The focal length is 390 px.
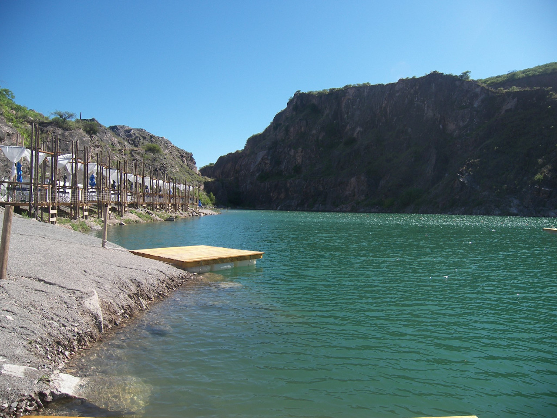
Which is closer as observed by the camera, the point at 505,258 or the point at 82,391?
the point at 82,391

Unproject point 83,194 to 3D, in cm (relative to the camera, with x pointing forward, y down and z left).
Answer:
(3781, -137, 1884)

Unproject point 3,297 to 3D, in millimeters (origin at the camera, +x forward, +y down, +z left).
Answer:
(7766, 1750, 5459)

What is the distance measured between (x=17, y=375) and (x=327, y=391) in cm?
491

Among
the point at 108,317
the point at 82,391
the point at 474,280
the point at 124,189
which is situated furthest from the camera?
the point at 124,189

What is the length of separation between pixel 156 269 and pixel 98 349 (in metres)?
6.46

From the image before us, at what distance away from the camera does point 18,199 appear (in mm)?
29969

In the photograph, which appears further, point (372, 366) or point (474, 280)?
point (474, 280)

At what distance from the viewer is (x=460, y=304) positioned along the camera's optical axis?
41.5ft

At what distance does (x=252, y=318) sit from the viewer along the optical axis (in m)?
10.7

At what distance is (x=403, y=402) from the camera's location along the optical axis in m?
6.53

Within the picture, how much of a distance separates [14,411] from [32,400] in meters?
0.35

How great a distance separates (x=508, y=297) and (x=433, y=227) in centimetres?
3503

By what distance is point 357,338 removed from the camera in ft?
30.7

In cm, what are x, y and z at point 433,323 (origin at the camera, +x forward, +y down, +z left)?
(1058, 310, -419)

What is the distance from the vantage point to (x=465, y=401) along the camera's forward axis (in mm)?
6602

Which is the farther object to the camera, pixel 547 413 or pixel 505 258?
pixel 505 258

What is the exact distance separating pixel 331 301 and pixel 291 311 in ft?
5.85

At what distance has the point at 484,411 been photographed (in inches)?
250

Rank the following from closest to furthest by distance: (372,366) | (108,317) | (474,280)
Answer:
(372,366)
(108,317)
(474,280)

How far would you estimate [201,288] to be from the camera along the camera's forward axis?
14086 mm

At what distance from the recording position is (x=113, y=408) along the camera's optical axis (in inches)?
235

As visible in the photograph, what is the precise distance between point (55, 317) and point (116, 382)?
7.17 feet
